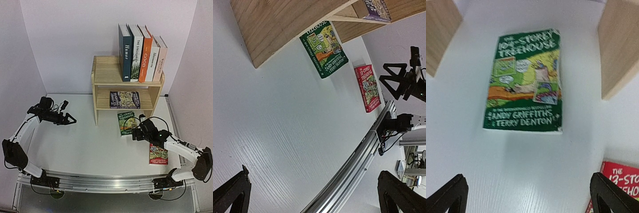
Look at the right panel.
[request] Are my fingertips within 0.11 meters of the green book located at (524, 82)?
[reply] No.
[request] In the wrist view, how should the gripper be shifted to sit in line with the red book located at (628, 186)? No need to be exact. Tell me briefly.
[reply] Correction is 0.17 meters to the right and 0.12 meters down.
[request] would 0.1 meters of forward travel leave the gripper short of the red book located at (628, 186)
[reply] No.
